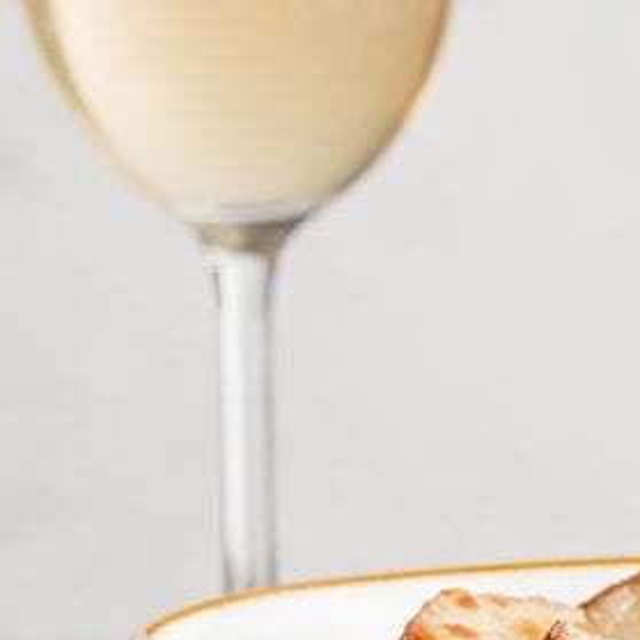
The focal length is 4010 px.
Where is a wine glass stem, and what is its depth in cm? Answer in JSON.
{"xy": [244, 402], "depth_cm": 76.9}
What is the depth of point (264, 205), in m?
0.774
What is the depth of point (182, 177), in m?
0.774
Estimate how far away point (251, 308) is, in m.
0.771
